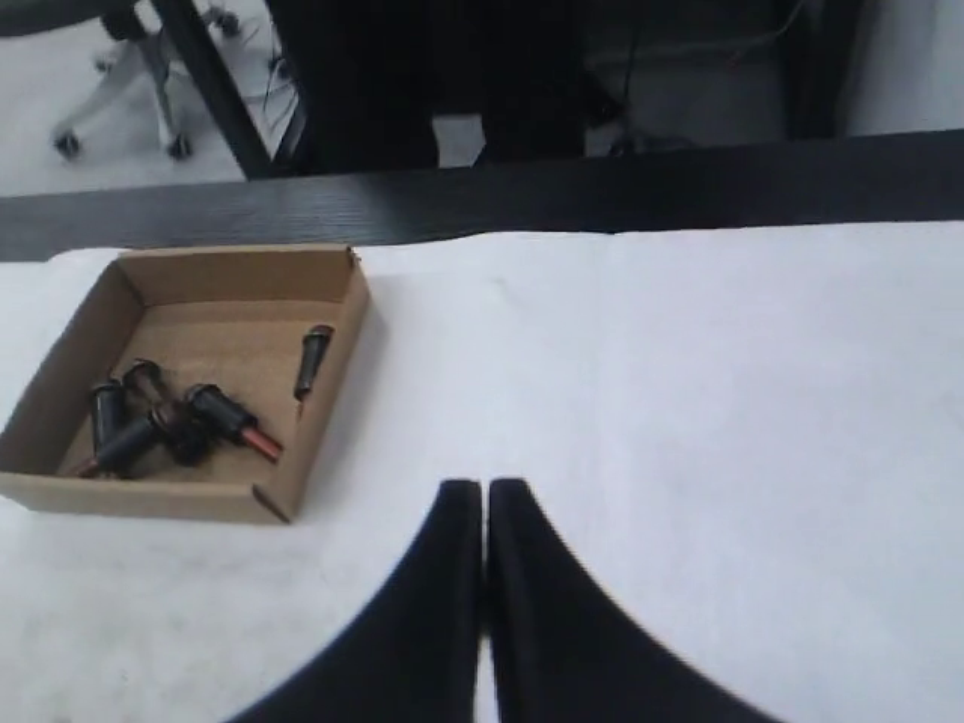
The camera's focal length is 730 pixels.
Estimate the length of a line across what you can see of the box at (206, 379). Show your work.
Actual size ~ 16.5 cm
Edge pixels: (38, 371), (339, 387)
Size in the image = sqrt((339 - 38)**2 + (387 - 371)**2) = 301 px
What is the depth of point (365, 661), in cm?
6.8
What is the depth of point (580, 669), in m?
0.07
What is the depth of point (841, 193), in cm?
42.3
